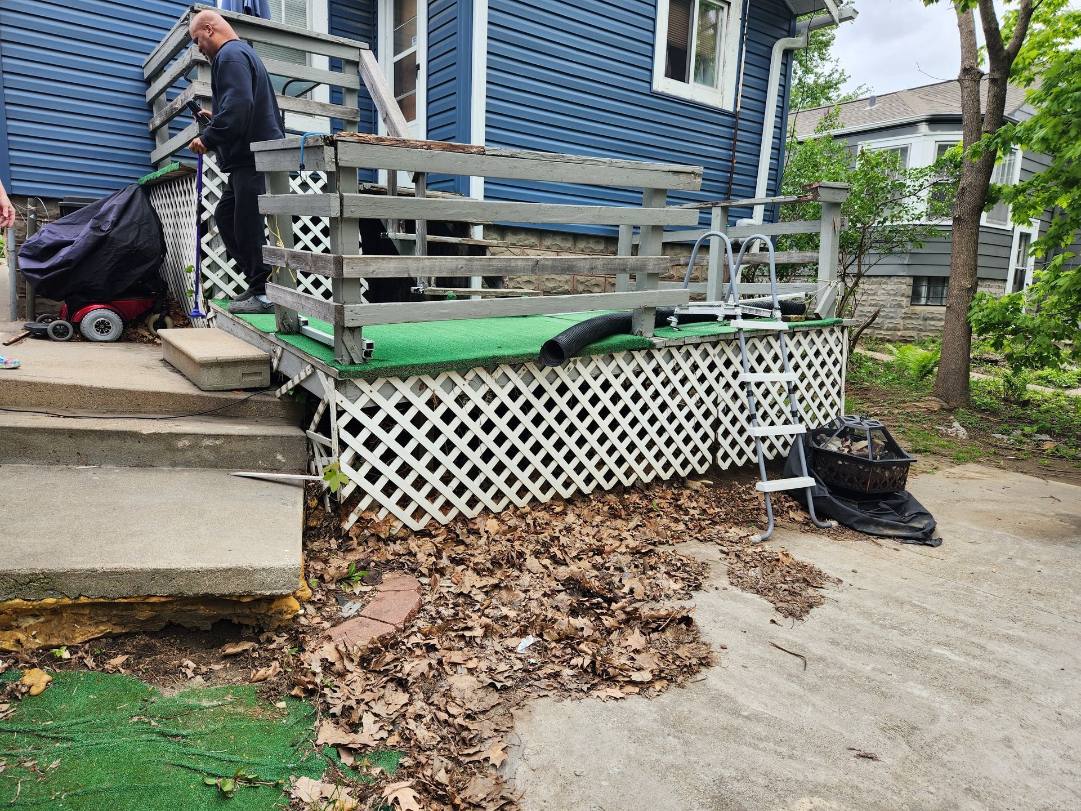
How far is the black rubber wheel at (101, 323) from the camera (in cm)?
553.1
